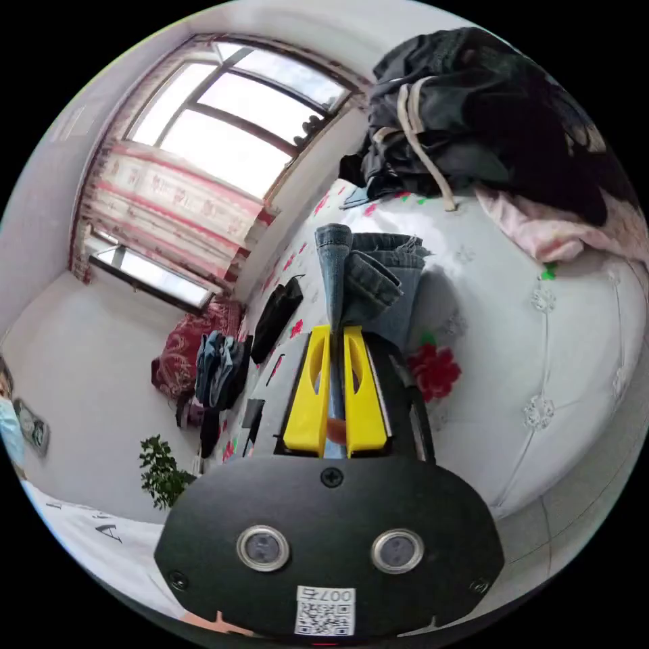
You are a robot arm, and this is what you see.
[request] Is the point at x=453, y=390 nearer than 90 millimeters to the camera or not?
A. Yes B. No
[reply] B
[request] Measure the straight-line distance from the point at x=244, y=204 to the point at x=218, y=288.
A. 2328 millimeters B. 1410 millimeters C. 854 millimeters
[reply] C
[request] farther from camera: the point at x=487, y=347 than the point at x=272, y=284?
A. Yes B. No
[reply] B
